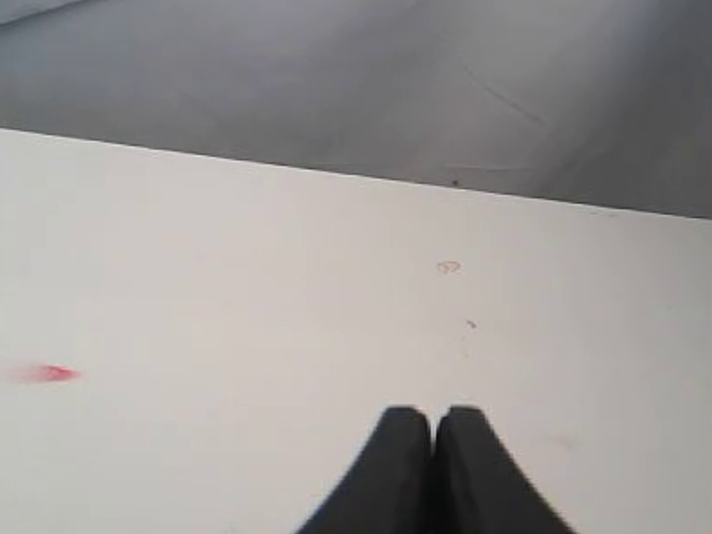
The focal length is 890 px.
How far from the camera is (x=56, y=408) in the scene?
43.1 cm

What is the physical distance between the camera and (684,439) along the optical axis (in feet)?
1.485

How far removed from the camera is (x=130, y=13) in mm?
944

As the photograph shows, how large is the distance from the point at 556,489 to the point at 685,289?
0.242 metres

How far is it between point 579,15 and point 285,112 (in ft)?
1.087

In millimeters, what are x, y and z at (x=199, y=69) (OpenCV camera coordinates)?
(-167, -211, 968)

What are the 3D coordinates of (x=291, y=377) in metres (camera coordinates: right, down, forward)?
(-0.034, 0.058, 0.469)

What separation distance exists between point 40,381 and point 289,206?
0.242 m

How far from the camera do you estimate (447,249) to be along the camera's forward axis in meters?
0.609

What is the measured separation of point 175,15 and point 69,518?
0.679 meters

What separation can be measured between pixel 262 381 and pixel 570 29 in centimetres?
62.1

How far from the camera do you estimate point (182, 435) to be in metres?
0.423

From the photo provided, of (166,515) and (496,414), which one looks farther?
(496,414)

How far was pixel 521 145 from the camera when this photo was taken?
0.986 m

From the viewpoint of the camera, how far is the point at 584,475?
422 millimetres

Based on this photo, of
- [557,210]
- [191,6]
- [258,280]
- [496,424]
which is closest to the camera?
[496,424]

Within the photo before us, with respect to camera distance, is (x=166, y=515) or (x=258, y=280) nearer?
(x=166, y=515)

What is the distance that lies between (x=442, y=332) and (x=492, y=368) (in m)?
0.042

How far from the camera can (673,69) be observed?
3.083 ft

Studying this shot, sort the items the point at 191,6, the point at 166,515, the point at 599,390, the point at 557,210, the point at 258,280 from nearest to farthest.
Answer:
1. the point at 166,515
2. the point at 599,390
3. the point at 258,280
4. the point at 557,210
5. the point at 191,6

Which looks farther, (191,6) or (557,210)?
(191,6)

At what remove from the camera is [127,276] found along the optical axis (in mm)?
539

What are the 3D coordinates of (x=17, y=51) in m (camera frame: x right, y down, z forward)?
(-0.355, -0.227, 0.971)
